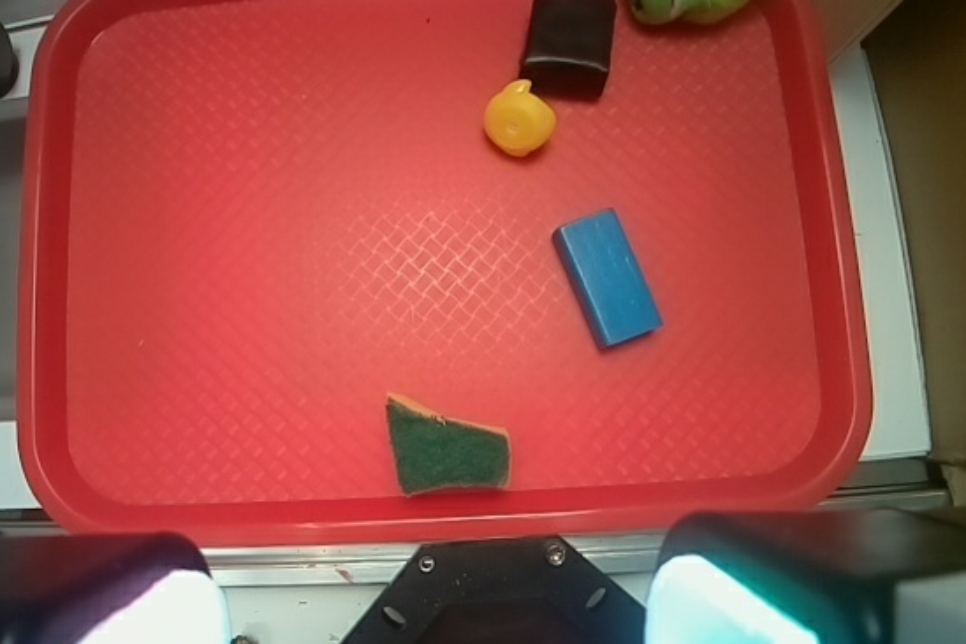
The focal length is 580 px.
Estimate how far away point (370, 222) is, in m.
0.295
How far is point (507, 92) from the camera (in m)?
0.274
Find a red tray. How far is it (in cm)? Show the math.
Pixel: (236, 248)
Opposite edges: (19, 261), (847, 214)
Size in pixels = √((847 - 19)² + (261 - 214)²) = 829 px
Physical size ≈ 41.7 cm
Depth = focal length · physical size / size in pixels = 580 · 41.7 / 829 = 29.2 cm
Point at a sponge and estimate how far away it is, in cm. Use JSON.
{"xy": [447, 451], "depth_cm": 26.3}
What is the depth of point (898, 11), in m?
0.263
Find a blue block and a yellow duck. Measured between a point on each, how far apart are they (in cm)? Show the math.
Blue block: at (604, 278), depth ≈ 27.0 cm
Yellow duck: at (518, 120), depth ≈ 27.6 cm
Gap in the image plane ≈ 8.6 cm
Depth gap = 27.6 - 27.0 = 0.6 cm
Distance = √(gap in the image plane² + depth gap²) = √(8.6² + 0.6²) = 8.6 cm
